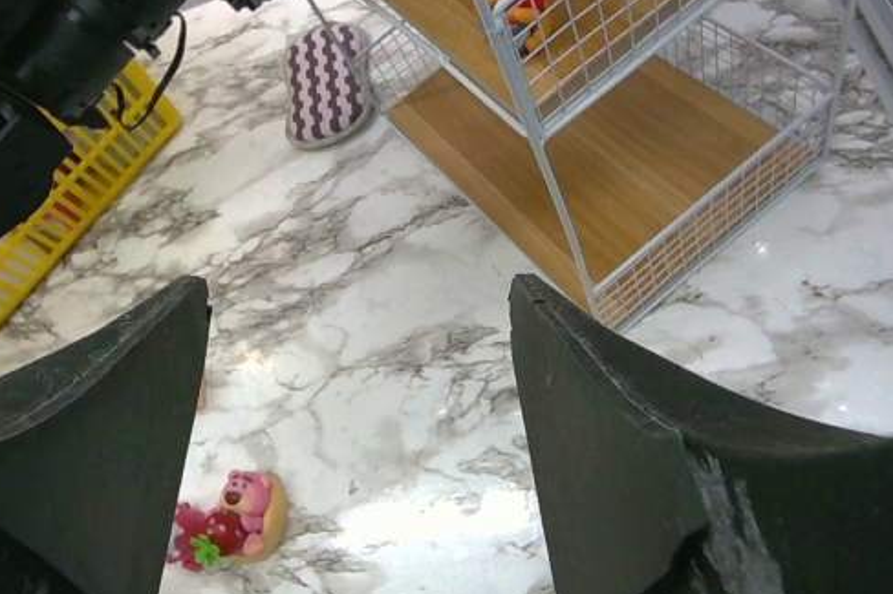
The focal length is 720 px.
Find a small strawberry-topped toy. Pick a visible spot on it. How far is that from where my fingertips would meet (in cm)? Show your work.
Where the fingertips would meet: pixel (356, 294), depth: about 14.9 cm
Small strawberry-topped toy: pixel (244, 529), depth: about 49.2 cm
Ahead = object depth - fingertip depth = 49.2 - 14.9 = 34.3 cm
Right of the fingertips: about -9.1 cm
Down from the fingertips: about 20.8 cm
Total distance = sqrt(ahead^2 + right^2 + down^2) = sqrt(34.3^2 + (-9.1)^2 + 20.8^2) = 41.1 cm
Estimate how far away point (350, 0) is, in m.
0.790
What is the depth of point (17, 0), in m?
0.335
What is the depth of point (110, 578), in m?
0.096
